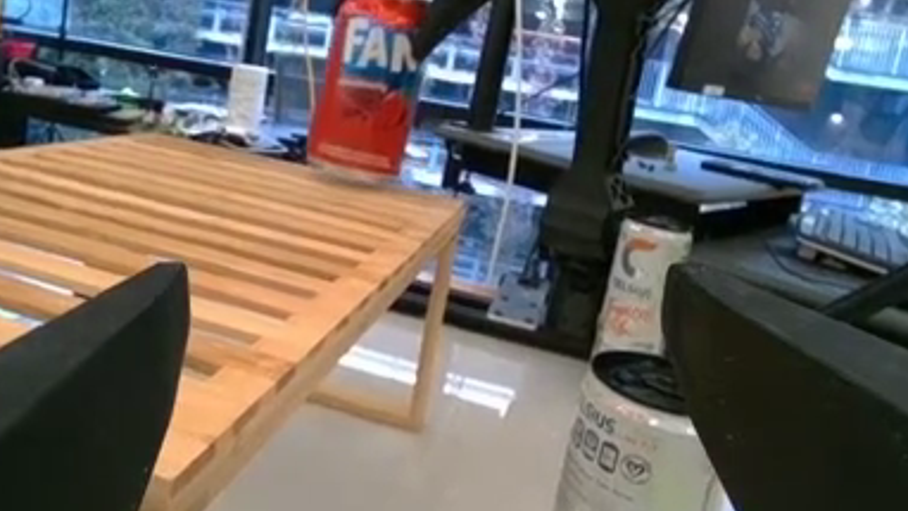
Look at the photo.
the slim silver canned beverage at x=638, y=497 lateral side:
Right.
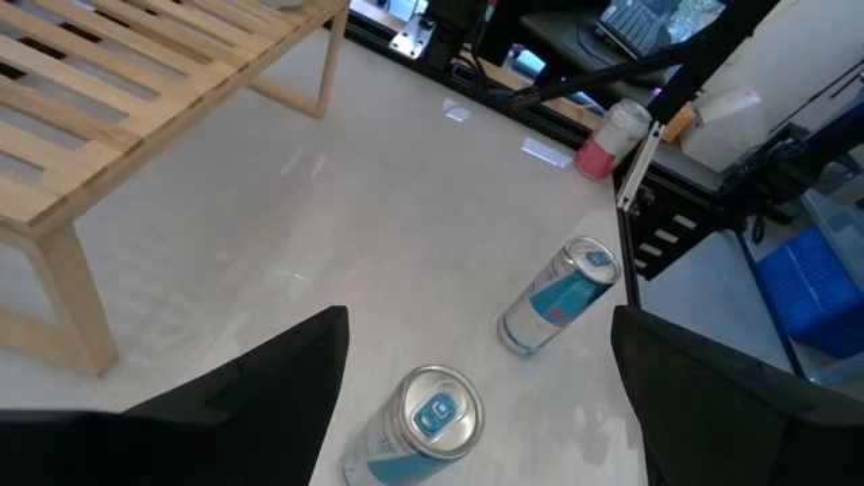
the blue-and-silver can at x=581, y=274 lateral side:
Right.
